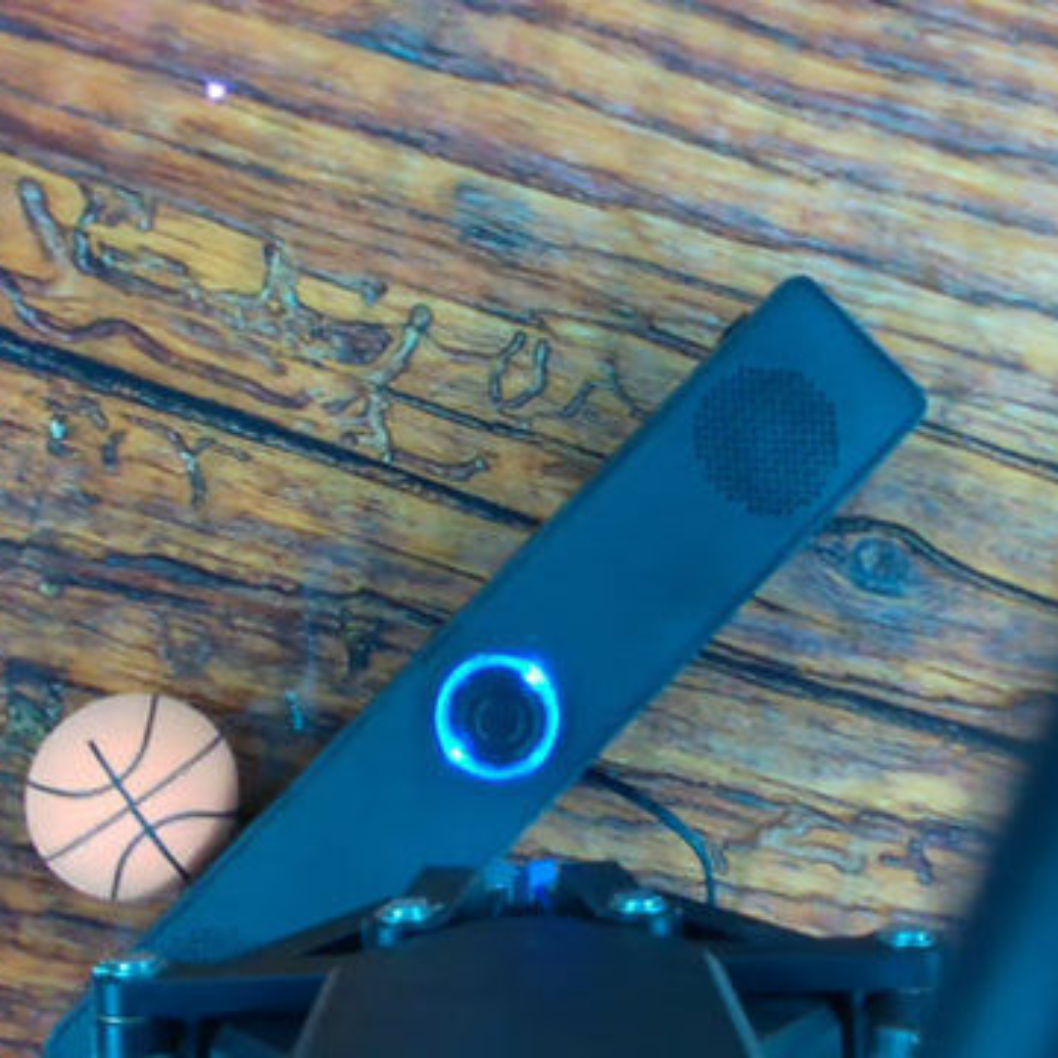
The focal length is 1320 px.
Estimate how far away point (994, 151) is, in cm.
45.4
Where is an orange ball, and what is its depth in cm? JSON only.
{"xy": [133, 794], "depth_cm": 37.6}
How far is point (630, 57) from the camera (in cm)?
44.0
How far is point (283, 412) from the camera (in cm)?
43.4
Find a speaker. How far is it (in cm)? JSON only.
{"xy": [724, 504], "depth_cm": 39.3}
